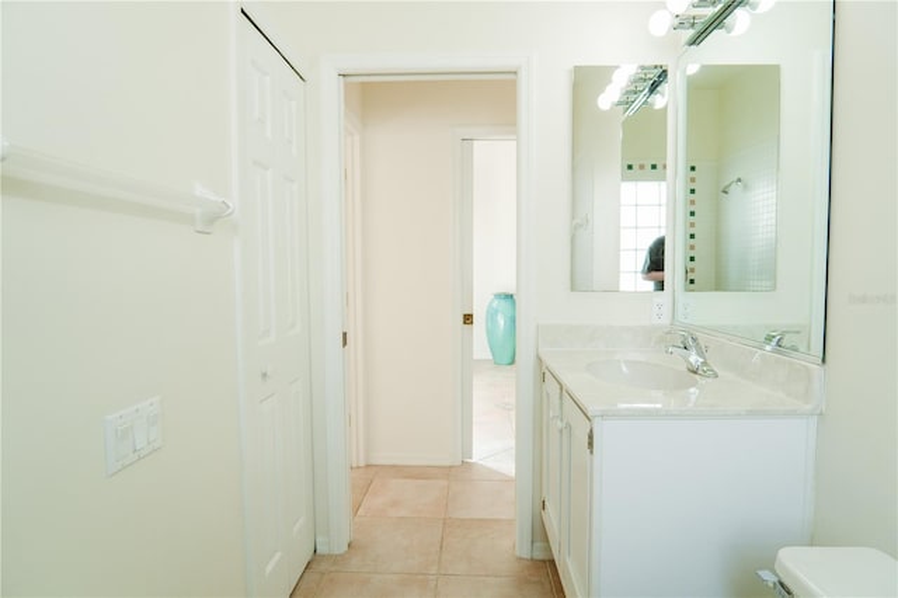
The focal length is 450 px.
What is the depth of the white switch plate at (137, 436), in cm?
93.0
